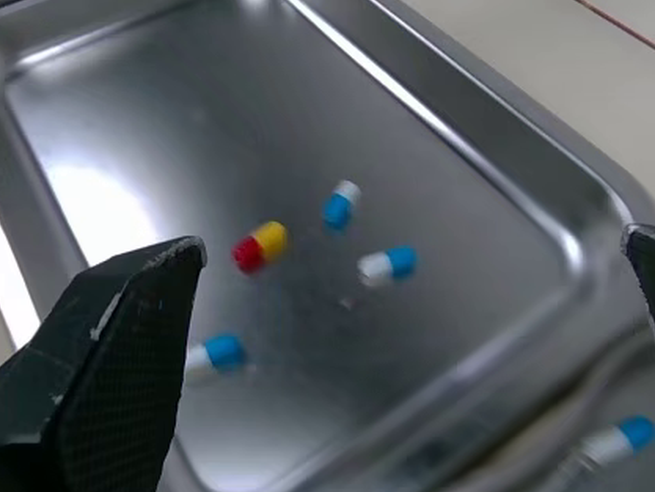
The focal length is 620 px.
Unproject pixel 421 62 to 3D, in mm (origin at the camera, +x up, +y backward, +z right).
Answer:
(86, -279, 44)

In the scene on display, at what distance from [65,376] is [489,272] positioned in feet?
0.610

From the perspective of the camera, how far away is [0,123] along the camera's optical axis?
0.946ft

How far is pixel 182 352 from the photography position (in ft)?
0.297

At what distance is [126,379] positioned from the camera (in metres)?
0.073

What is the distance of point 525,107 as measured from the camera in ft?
0.806

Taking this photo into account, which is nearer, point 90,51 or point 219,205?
point 219,205

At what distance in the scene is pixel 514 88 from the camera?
25.2cm

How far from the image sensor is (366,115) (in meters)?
0.280

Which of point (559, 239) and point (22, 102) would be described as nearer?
point (559, 239)

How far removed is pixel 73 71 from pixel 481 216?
0.219 metres

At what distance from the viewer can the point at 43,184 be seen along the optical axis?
0.267m

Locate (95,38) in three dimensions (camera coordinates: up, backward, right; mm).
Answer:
(112, -328, -125)

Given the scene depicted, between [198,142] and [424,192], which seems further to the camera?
[198,142]

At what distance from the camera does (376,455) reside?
18.7 cm

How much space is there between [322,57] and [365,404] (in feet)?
0.595

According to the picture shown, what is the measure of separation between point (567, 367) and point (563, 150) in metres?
0.090
